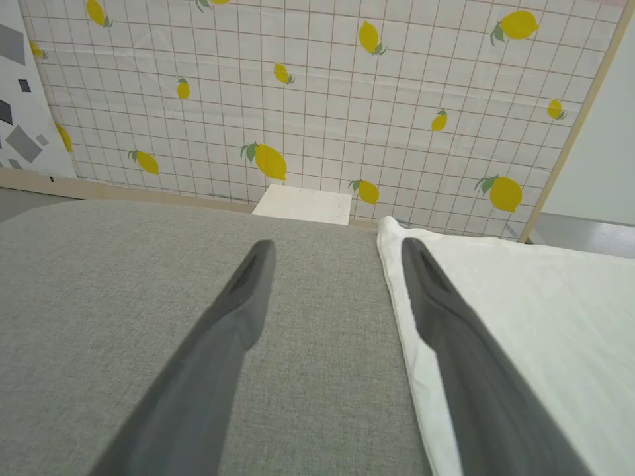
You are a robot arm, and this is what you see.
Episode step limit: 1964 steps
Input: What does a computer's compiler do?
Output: Translates source code into machine code
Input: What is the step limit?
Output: The step limit is 1964 steps.
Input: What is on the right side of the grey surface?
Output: It is a white cloth.
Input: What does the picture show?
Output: Two dark gripper fingers reach over a grey fabric surface with a white cloth on it, in front of a panel with a lemon and grid pattern.
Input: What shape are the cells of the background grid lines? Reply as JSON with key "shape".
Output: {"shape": "rectangular"}
Input: So how far away from us is pixel (495, 307) in this picture?
Output: about 24.9cm
